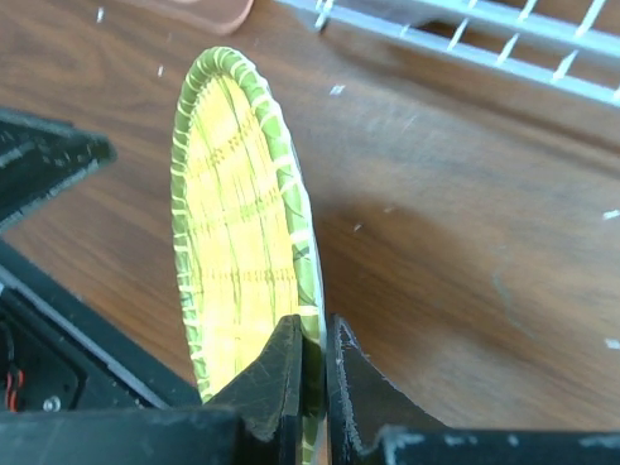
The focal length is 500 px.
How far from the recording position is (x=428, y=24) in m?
0.291

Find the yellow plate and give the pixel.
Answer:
(241,210)

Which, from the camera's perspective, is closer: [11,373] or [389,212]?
[389,212]

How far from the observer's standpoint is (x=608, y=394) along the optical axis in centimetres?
23.8

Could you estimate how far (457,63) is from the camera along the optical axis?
11.26 inches

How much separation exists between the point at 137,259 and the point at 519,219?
0.900 ft

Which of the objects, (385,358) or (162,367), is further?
(162,367)

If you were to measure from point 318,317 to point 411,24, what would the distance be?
7.70 inches

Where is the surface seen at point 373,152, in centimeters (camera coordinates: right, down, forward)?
(3.8, -4.8, 30.5)

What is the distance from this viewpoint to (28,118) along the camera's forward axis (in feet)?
0.739

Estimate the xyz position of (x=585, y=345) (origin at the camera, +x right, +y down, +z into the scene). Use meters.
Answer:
(0.140, 0.057, 0.245)

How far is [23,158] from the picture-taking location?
0.736 ft

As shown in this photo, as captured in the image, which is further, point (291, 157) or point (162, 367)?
point (162, 367)

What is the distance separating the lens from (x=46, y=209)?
1.428 ft

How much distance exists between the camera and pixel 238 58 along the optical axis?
0.520ft

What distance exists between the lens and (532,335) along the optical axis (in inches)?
10.09

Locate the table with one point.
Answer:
(500,274)

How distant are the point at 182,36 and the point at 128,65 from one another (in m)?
0.055

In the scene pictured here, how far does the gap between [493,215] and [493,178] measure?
0.020 meters
